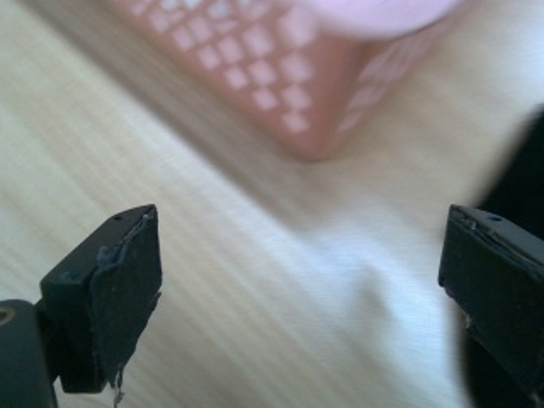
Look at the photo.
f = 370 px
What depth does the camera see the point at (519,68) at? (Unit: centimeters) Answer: Maybe 17.3 cm.
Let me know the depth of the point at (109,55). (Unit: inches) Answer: The point at (109,55) sits about 7.0 in away.
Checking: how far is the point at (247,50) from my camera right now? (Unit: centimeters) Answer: Approximately 12.2 cm.
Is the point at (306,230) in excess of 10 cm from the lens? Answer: yes
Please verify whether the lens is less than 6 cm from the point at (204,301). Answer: no
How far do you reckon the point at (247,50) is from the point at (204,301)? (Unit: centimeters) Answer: Straight line: 9.2 cm.
